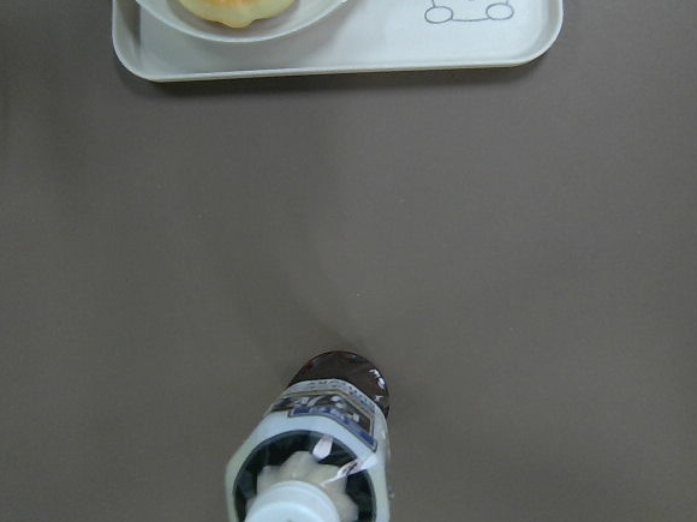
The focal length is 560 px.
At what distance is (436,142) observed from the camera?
38.0cm

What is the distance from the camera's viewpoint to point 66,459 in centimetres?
38.7

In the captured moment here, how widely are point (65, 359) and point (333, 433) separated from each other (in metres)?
0.262

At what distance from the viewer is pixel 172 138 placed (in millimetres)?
391

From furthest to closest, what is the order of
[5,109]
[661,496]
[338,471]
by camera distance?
1. [5,109]
2. [661,496]
3. [338,471]

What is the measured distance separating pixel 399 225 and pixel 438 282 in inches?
1.85

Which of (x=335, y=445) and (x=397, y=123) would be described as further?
(x=397, y=123)

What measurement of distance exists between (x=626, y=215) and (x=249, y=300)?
0.260 metres

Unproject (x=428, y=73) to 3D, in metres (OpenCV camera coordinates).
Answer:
(0.055, -0.129, 0.382)

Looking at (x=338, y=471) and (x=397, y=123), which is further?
(x=397, y=123)

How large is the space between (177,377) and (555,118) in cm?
31.4

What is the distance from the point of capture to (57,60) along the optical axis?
39.8 cm

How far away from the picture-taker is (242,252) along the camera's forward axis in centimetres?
38.5

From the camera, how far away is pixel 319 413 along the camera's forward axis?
223 mm

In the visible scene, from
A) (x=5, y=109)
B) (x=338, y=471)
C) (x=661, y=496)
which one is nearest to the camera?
(x=338, y=471)

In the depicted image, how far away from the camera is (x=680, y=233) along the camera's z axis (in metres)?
0.368

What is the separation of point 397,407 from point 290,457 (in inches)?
7.05

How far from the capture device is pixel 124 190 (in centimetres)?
39.2

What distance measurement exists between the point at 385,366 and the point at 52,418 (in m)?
0.237

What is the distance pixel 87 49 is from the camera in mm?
397

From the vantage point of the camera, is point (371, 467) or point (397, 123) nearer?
point (371, 467)

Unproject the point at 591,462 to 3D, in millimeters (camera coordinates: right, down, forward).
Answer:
(158, 131, 366)

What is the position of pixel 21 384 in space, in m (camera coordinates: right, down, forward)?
(-0.232, 0.088, 0.391)
